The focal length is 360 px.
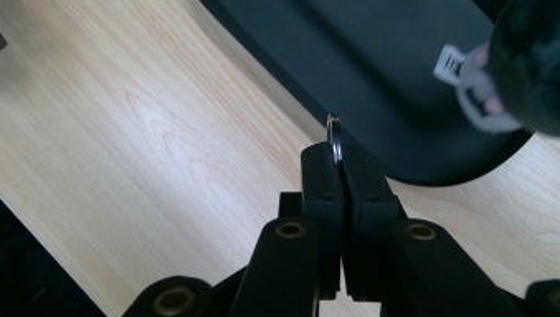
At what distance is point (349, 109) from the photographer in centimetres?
26.6

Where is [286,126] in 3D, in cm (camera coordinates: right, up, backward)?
(0.6, 2.4, -27.4)

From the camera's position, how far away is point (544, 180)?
244 millimetres

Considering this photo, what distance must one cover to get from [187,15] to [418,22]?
0.177 meters

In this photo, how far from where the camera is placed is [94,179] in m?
0.299

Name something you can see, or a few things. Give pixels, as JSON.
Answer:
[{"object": "thin metal ring", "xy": [332, 137]}]

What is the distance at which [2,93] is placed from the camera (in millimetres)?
314

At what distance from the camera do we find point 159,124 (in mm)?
291

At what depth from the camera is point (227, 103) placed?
282mm

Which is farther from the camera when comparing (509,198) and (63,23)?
(63,23)

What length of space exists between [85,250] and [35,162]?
8.3 centimetres

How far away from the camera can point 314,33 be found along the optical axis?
0.270 metres

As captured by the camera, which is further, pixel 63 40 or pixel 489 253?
pixel 63 40

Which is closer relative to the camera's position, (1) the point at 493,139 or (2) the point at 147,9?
(1) the point at 493,139

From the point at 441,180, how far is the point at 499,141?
0.160ft

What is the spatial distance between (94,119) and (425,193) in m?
0.265

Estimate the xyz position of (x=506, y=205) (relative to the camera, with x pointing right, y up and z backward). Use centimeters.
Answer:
(16.4, -3.4, -24.8)

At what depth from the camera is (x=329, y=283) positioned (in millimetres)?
81
